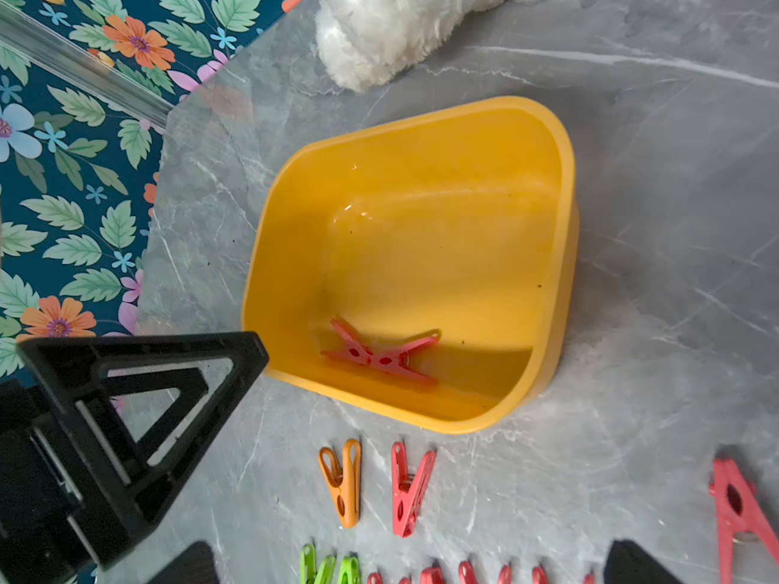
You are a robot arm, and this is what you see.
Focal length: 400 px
fingertip-to-lone red pin seen at 745,526 distance (inches):
6
fingertips to the orange pin seen at 343,482 along approach axis (inches):
6
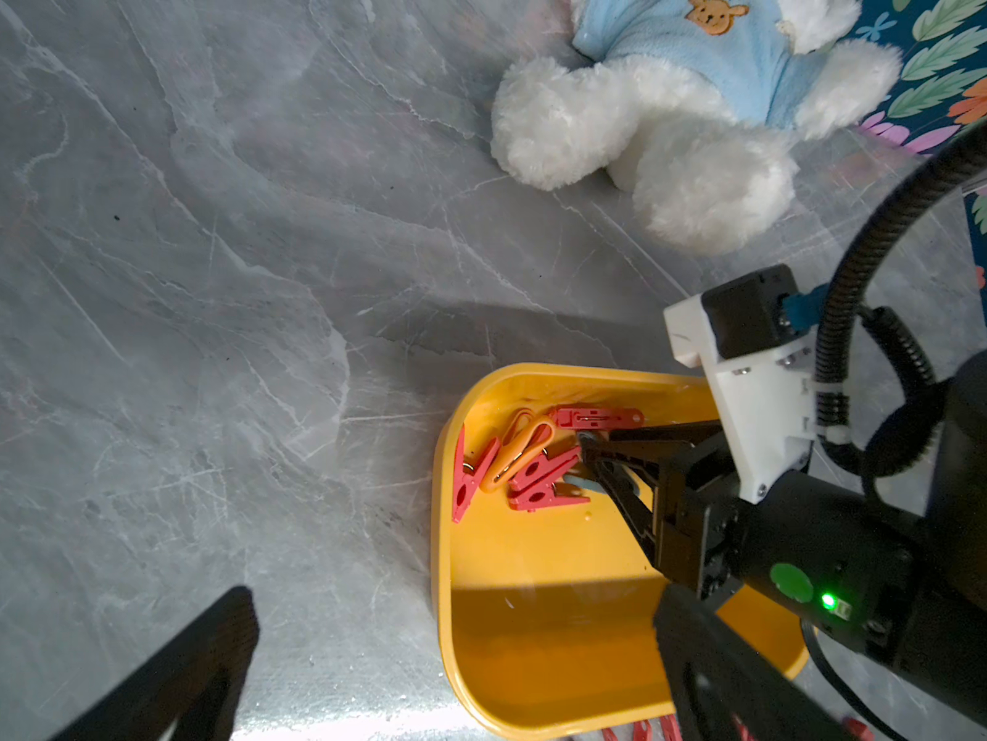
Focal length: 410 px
fingertip-to-white plush bear seen at 691,128 distance (inches):
10
